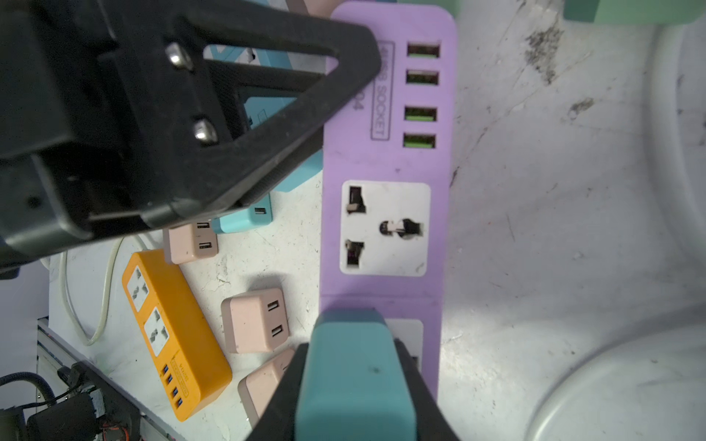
- For this image, determine the depth of the orange power strip near <171, 336>.
- 22.7cm
- How far would I have to move to get from the orange power strip near <171, 336> to the surface at <237, 415> in a straight line?
- 9.2cm
- Work out how far the surface at <468, 151> is from the camera's viewpoint.
- 14.4cm
- Is it the case that the surface at <137, 377> lies farther from the camera than the surface at <118, 55>?
- yes
- How far do you reckon the surface at <118, 55> is from the surface at <300, 220>?
- 14.3cm
